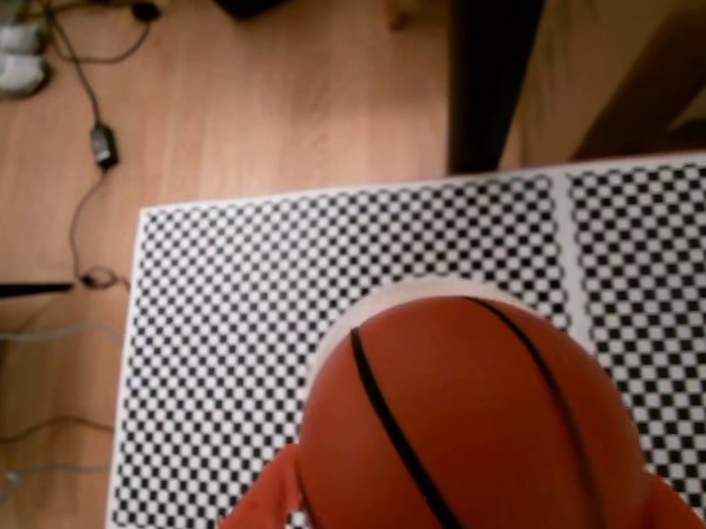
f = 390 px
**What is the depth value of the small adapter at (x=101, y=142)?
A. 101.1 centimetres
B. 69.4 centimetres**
A. 101.1 centimetres

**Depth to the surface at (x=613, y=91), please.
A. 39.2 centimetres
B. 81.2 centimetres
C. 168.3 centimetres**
A. 39.2 centimetres

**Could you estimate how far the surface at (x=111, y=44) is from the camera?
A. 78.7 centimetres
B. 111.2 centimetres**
B. 111.2 centimetres

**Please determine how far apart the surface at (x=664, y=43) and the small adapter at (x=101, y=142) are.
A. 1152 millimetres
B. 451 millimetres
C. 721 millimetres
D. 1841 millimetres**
A. 1152 millimetres

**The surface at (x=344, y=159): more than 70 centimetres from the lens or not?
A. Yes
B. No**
A. Yes

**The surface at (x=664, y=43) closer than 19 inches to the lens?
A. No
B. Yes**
B. Yes

